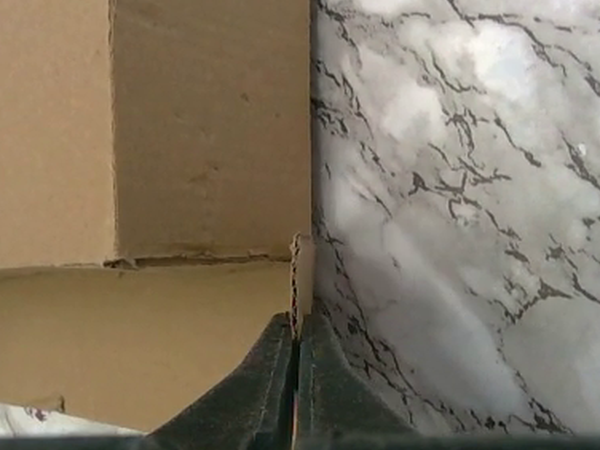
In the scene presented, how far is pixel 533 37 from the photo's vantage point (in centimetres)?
13.9

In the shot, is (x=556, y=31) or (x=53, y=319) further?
(x=53, y=319)

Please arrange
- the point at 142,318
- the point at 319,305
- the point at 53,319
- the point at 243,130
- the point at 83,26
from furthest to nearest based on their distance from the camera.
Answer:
the point at 53,319
the point at 142,318
the point at 319,305
the point at 243,130
the point at 83,26

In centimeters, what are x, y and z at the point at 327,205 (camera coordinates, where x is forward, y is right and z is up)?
(17.8, 0.8, 0.6)

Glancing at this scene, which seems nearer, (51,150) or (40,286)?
(51,150)

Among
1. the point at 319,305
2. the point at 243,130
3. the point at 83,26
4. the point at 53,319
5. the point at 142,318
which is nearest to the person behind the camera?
the point at 83,26

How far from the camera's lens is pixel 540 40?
0.454 ft

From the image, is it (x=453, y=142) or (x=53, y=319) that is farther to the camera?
(x=53, y=319)

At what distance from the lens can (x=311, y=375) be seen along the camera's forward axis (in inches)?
4.00

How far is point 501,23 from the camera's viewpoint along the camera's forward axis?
0.144m

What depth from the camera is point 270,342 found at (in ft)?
0.400

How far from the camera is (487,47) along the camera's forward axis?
0.147 meters

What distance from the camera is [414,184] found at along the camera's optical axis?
0.160 meters

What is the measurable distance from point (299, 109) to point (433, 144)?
3.8 centimetres

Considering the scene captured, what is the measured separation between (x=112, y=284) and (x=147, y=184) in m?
0.108

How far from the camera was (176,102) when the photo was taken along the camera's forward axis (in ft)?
0.462

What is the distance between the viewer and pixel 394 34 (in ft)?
0.536

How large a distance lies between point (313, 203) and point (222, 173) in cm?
4.0

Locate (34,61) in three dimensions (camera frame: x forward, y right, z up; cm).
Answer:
(14.7, -6.1, 3.8)

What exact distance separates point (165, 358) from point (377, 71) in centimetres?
11.7

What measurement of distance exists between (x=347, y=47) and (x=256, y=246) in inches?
2.44

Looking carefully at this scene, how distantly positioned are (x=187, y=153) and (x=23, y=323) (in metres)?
0.173

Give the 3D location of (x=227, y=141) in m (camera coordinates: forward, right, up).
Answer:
(0.151, -0.017, 0.020)
